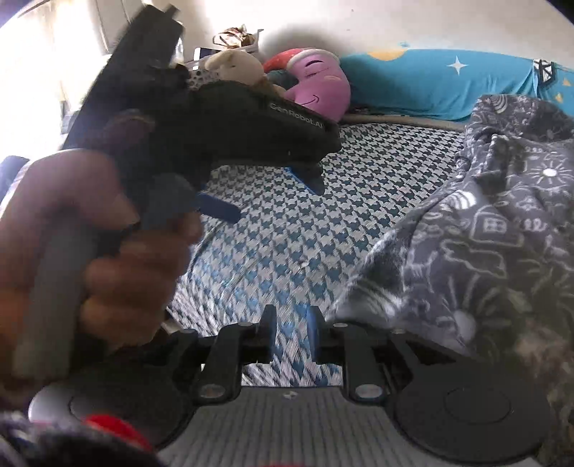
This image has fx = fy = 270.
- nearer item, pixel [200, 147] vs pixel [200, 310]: Pixel [200, 147]
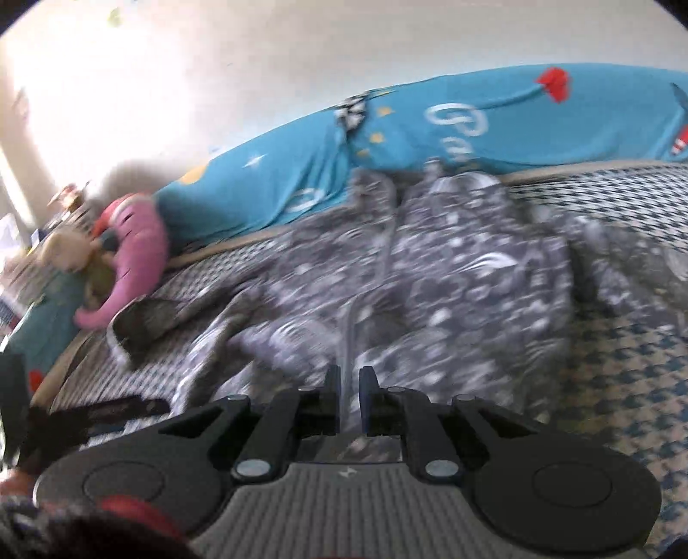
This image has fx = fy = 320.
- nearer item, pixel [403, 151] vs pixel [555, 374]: Pixel [555, 374]
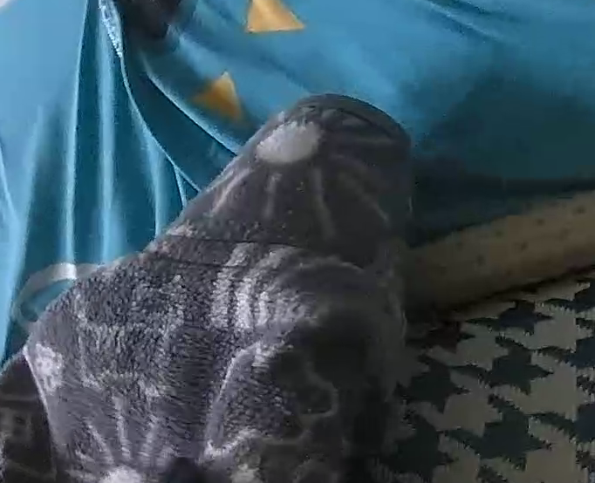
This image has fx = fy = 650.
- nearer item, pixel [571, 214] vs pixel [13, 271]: Pixel [571, 214]
